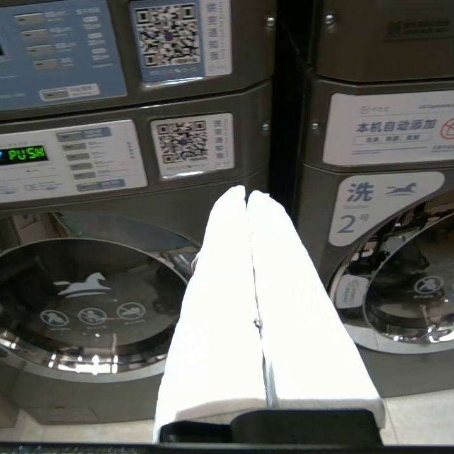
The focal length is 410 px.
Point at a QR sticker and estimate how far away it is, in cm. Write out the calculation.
Position in the image: (195, 137)
Opposite edges: (155, 150), (232, 139)
Span in pixels = √((232 − 155)² + (150 − 139)²) = 78 px
Real span ≈ 10.1 cm
Depth = focal length × real span ÷ span in pixels = 410 × 10.1 ÷ 78 = 53.1 cm
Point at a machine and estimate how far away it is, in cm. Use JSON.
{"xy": [35, 133], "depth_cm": 49.9}
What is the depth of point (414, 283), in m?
0.809
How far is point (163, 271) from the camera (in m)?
0.734
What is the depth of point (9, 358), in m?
0.887
